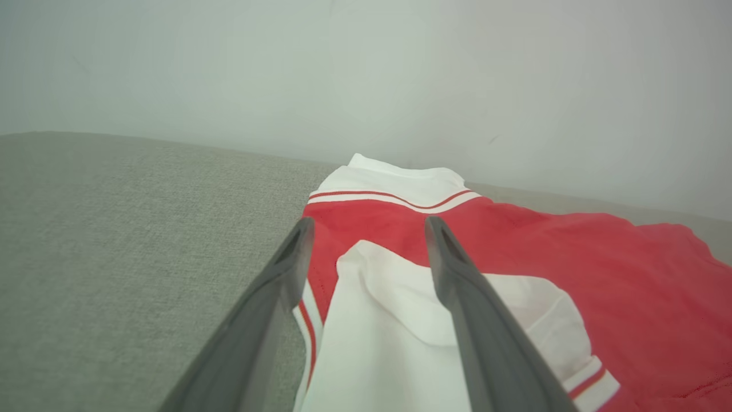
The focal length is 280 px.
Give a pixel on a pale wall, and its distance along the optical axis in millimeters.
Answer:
(366, 74), 353 millimeters

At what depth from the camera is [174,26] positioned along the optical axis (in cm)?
30.7

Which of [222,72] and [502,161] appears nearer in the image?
[222,72]

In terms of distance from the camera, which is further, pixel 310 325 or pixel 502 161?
pixel 502 161

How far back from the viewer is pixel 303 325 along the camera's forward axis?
144mm

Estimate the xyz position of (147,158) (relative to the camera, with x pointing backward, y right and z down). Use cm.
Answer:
(-23.4, -19.2, -5.3)

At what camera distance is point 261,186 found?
0.745 feet

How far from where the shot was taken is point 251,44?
325 millimetres

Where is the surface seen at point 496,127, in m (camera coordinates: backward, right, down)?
(-0.408, 0.193, -0.137)

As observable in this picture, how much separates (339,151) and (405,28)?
180mm

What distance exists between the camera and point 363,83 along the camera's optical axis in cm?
36.1

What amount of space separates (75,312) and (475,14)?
43.7cm

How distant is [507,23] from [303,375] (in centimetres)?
41.6

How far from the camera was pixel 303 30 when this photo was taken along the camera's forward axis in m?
0.318

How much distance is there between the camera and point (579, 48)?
1.123 feet

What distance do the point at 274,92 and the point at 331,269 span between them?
0.289 m

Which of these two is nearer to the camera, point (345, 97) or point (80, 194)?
point (80, 194)

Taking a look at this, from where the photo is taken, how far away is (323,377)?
126mm

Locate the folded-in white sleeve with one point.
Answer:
(388, 331)
